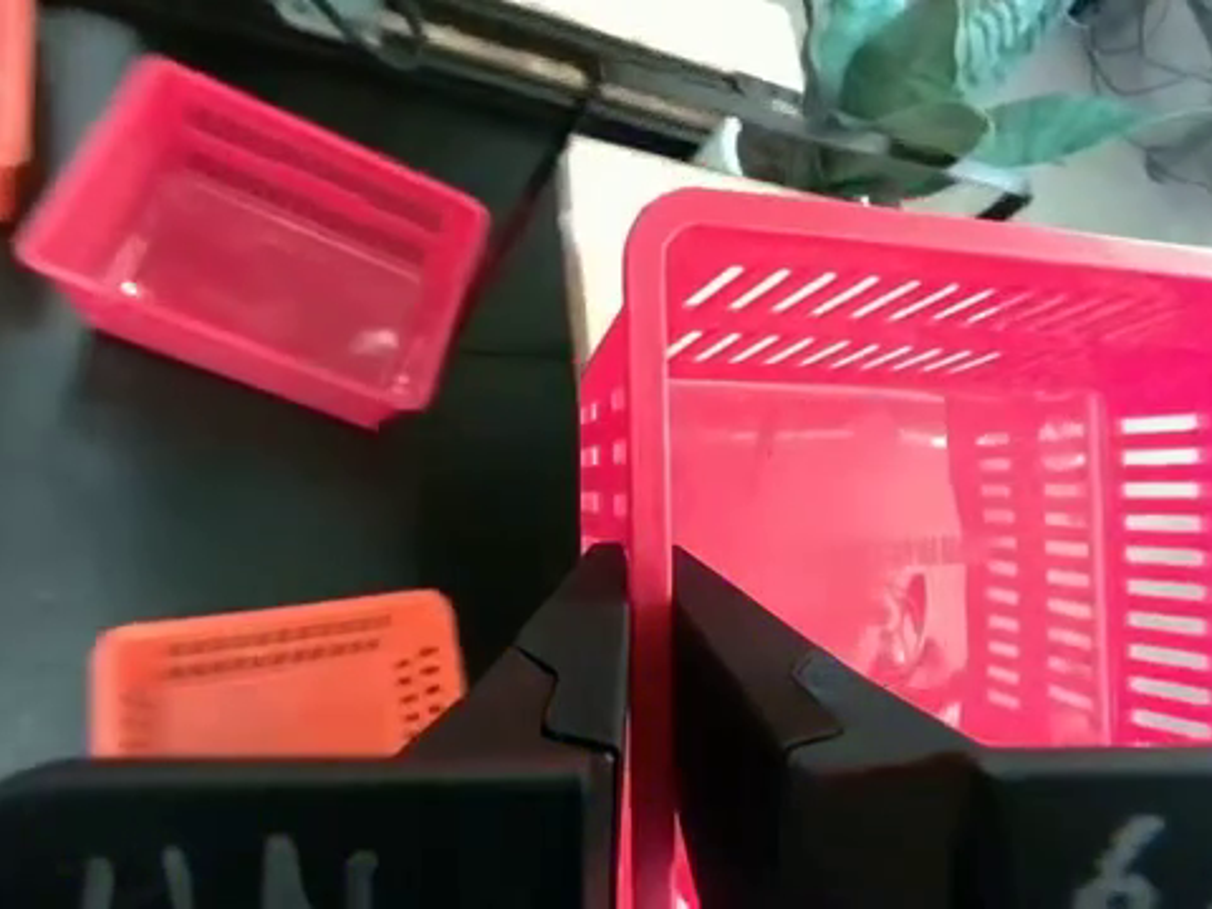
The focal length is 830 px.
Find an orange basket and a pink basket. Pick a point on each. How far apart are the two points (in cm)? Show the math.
Orange basket: pixel (309, 680), depth ≈ 31.9 cm
Pink basket: pixel (253, 248), depth ≈ 37.9 cm
Gap in the image plane ≈ 18.8 cm
Depth gap = 37.9 - 31.9 = 6.0 cm
Distance = √(gap in the image plane² + depth gap²) = √(18.8² + 6.0²) = 19.7 cm
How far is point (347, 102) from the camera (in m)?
0.433
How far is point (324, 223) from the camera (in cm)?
39.0
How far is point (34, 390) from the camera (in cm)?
32.0
